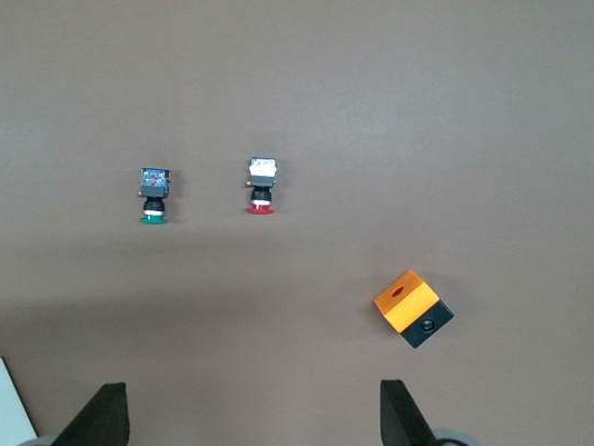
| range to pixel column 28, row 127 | 614 millimetres |
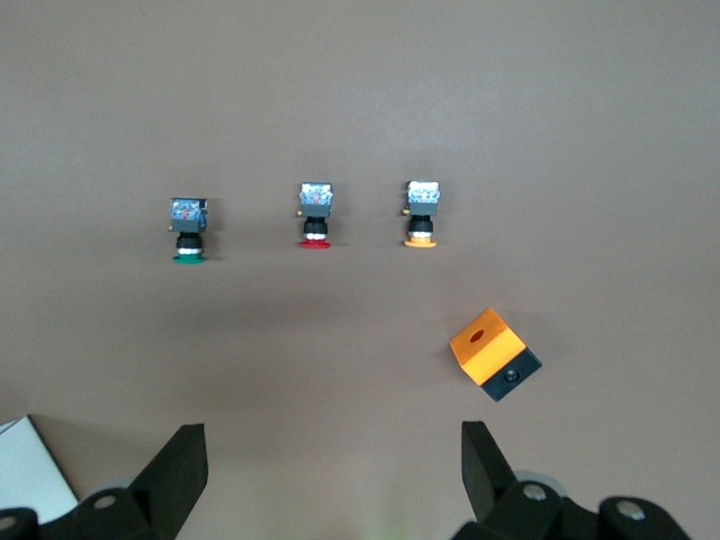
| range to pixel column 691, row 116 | 508 millimetres |
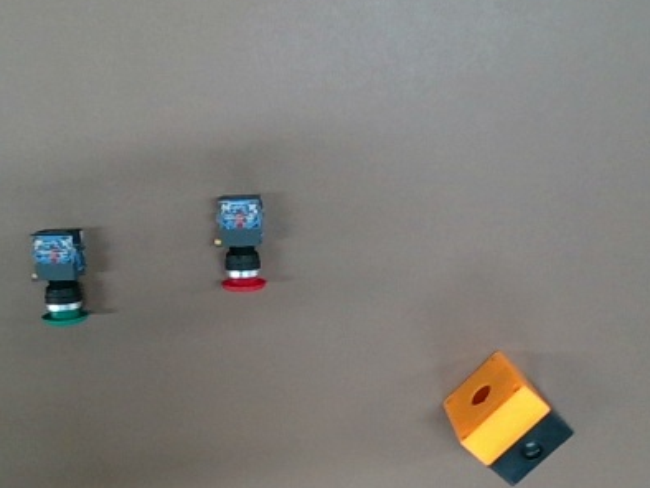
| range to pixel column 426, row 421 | 595 millimetres |
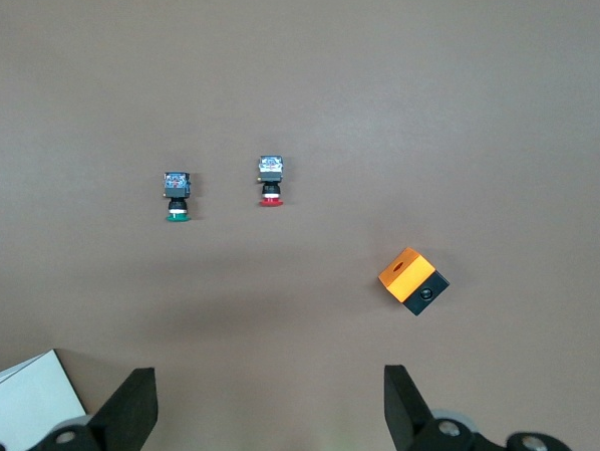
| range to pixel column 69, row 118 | 635 millimetres |
